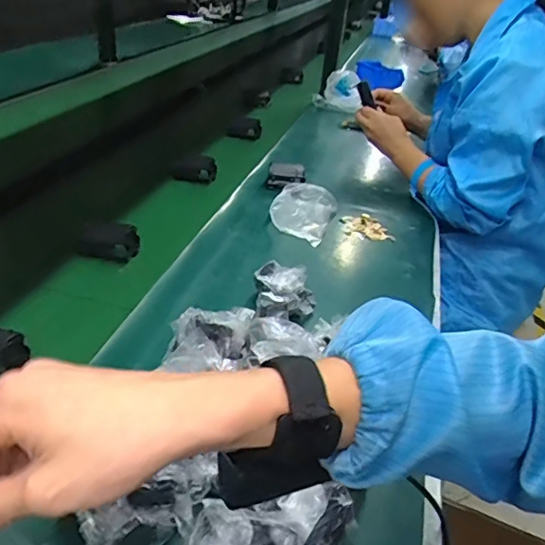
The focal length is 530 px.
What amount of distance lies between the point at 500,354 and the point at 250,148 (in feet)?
3.214

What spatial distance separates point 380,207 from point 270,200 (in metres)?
0.201

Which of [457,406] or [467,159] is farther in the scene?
[467,159]

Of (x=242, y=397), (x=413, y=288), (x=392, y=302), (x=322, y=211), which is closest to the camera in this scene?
(x=242, y=397)

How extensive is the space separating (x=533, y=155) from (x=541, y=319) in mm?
1268

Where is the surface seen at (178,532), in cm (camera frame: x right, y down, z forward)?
(-7.0, 19.4, 39.6)

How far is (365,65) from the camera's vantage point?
1.711 m

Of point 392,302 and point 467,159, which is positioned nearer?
point 392,302

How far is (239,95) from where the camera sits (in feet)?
5.389

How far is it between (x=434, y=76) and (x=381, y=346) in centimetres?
198.4

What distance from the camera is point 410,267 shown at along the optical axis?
791 millimetres

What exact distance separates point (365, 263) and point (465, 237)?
278 mm

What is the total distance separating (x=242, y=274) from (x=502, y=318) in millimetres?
589

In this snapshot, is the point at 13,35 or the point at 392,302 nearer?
the point at 392,302

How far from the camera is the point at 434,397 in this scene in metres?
0.279

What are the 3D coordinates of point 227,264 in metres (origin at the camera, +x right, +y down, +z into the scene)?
(-0.064, -0.011, 0.753)

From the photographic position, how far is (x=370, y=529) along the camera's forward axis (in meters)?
0.430

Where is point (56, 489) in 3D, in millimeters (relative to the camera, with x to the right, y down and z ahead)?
(-97, 97, 236)

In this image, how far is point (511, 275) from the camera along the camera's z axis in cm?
100.5

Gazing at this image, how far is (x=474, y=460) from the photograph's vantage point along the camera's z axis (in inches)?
11.04

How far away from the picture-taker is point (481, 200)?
2.857ft

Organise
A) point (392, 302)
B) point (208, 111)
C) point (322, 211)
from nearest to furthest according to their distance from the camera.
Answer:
1. point (392, 302)
2. point (322, 211)
3. point (208, 111)

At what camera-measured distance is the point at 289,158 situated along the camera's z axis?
119.9 cm
